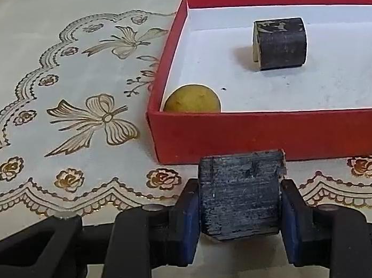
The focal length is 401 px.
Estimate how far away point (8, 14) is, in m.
0.447
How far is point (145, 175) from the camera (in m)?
0.205
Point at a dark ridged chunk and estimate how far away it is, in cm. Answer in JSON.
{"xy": [241, 195], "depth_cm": 13.7}
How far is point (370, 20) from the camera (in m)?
0.360
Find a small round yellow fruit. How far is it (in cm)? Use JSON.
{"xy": [192, 99], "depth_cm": 21.6}
